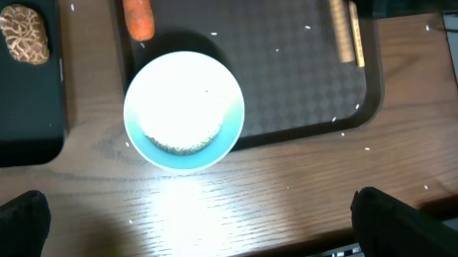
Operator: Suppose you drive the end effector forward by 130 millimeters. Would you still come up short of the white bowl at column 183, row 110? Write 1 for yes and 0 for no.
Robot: 1
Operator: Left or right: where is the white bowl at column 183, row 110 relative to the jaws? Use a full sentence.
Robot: To bring the tool in line with the white bowl at column 183, row 110, nudge it left.
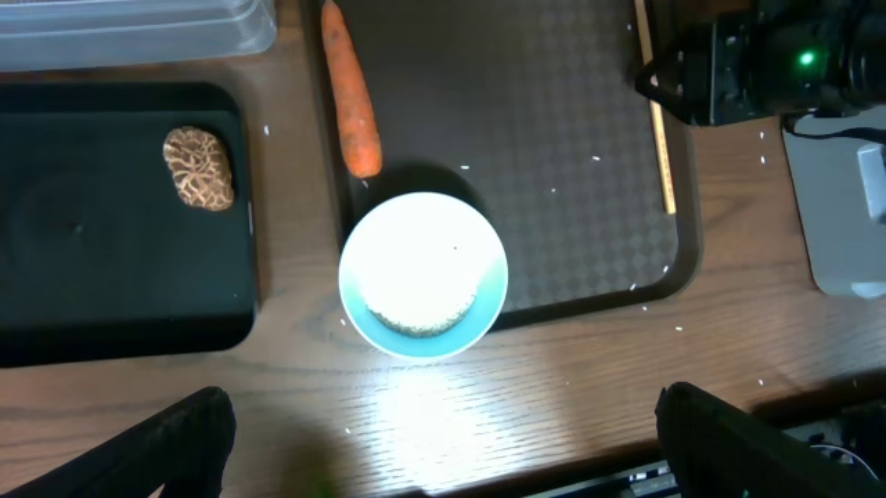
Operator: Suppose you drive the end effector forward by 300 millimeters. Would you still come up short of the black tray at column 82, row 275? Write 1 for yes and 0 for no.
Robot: 0
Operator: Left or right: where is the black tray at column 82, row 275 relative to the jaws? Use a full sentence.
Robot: To bring the tool in line with the black tray at column 82, row 275, nudge it left.
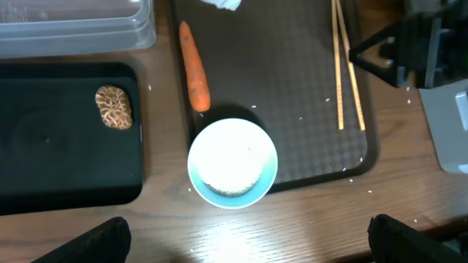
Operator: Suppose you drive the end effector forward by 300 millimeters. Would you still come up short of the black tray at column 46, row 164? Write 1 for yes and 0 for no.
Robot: 0
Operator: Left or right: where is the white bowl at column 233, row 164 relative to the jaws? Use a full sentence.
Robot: To bring the tool in line with the white bowl at column 233, row 164, nudge it left.
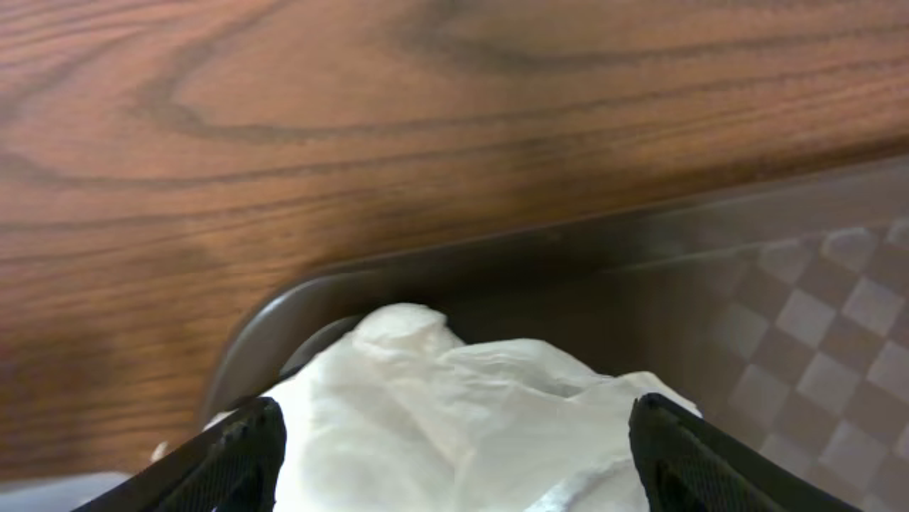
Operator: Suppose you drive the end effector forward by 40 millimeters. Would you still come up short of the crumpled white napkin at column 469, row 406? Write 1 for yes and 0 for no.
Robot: 0
